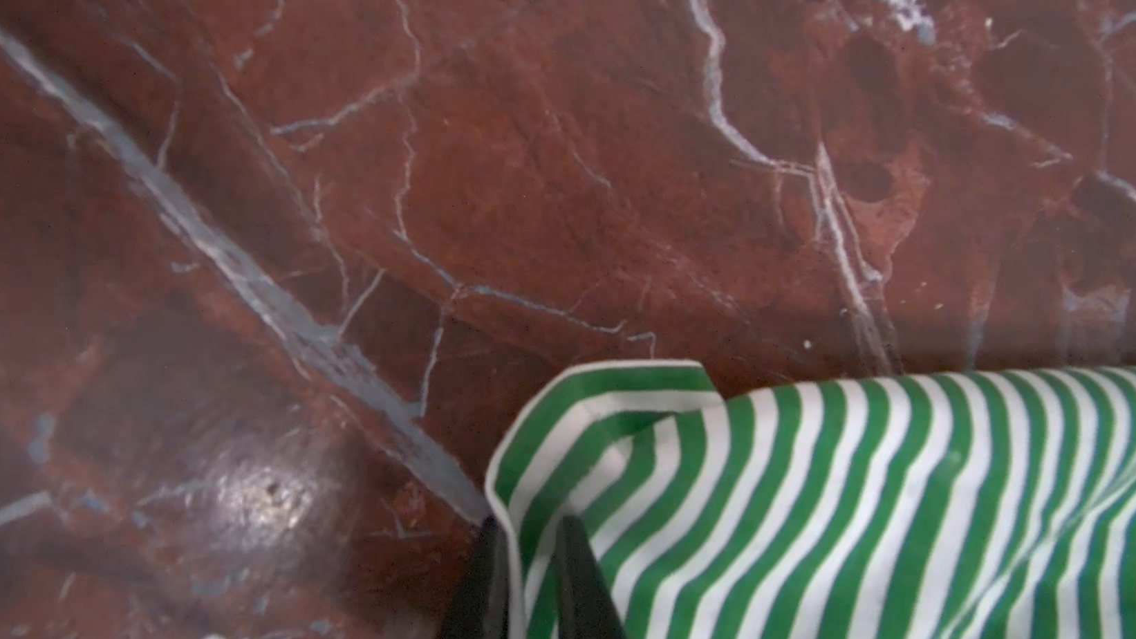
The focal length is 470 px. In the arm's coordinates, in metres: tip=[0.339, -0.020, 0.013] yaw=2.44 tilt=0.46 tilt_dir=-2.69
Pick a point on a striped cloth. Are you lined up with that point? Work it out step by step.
Striped cloth: pixel (944, 534)
Where the gripper would land: (534, 549)
Offset right in the picture ≈ 0.100 m
Offset up in the picture ≈ -0.006 m, ignoring height (the point only appears above the landing spot because of the viewpoint)
Picture right, in the arm's axes = (cos(yaw), sin(yaw)) = (cos(2.44), sin(2.44)) = (-0.764, 0.645)
Picture up, in the arm's axes = (-sin(yaw), cos(yaw)) = (-0.645, -0.764)
Move = offset right · picture right + offset up · picture up = 0.100 · (-0.764, 0.645) + (-0.006) · (-0.645, -0.764) = (-0.073, 0.069) m
Target = tip + move = (0.339, -0.020) + (-0.073, 0.069) = (0.266, 0.049) m
Length of the move = √((-0.073)² + 0.069²) = 0.100 m
Lined up (within 0.02 m)? 0.100 ≥ 0.02, so no
